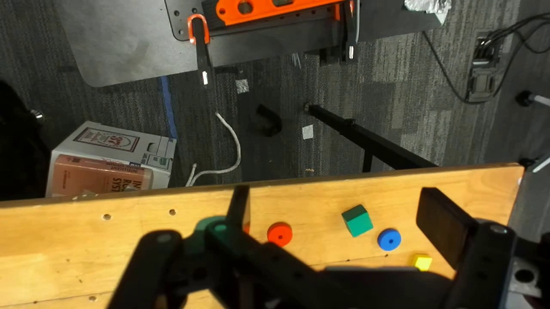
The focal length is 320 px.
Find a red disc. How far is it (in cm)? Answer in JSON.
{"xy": [279, 233], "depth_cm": 45.5}
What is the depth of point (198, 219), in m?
0.432
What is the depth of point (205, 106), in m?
1.291
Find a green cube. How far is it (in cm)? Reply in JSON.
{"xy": [358, 221], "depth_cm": 45.9}
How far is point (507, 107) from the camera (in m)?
1.592
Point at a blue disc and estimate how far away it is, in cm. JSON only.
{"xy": [389, 239], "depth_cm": 50.1}
